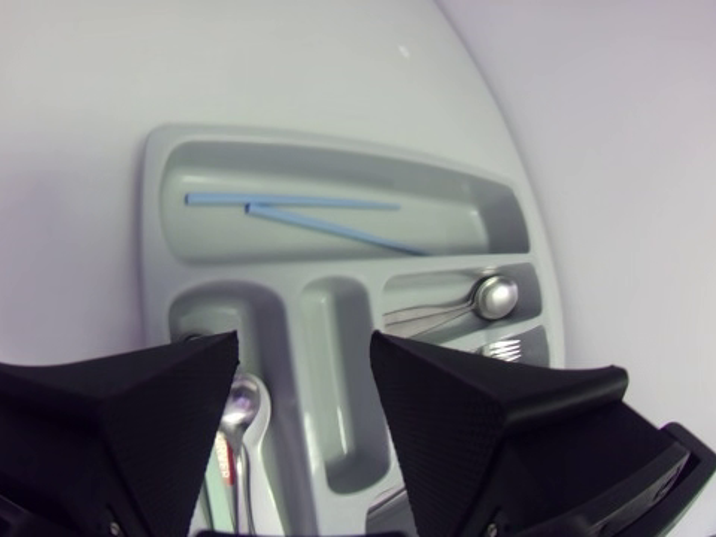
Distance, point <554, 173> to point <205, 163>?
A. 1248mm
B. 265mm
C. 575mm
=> C
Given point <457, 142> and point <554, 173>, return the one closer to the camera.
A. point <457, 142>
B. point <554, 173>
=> A
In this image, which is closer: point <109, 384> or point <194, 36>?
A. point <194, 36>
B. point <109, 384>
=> B
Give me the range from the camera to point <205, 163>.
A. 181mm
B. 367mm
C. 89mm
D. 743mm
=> A
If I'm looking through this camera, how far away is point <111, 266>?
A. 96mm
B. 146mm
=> B
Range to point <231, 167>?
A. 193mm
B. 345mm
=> A
